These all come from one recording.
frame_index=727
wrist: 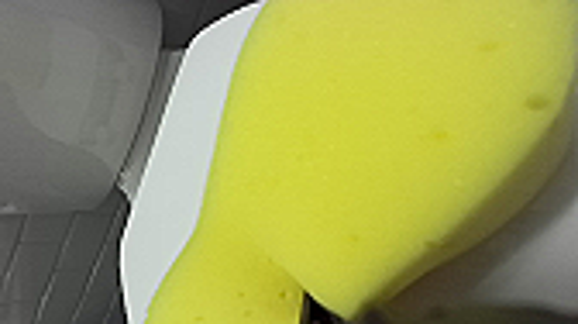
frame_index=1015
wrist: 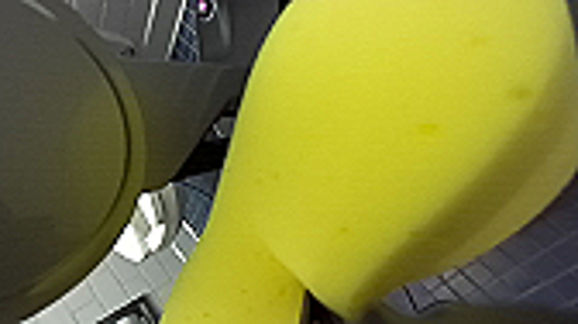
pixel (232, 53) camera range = 592 mm
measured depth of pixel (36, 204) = 105 mm
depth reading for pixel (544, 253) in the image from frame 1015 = 624 mm
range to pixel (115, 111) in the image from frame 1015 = 126 mm
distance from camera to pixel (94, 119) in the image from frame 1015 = 119 mm
